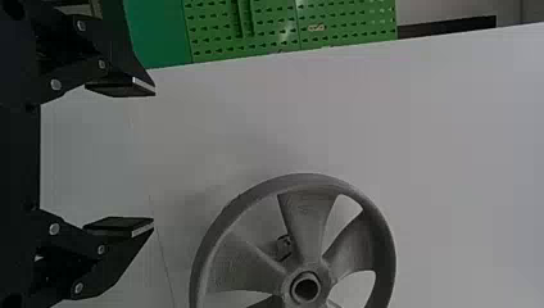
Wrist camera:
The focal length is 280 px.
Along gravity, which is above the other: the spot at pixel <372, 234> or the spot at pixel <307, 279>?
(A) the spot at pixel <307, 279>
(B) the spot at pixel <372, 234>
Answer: (A) the spot at pixel <307, 279>
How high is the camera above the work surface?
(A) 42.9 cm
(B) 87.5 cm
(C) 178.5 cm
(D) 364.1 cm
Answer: (A) 42.9 cm
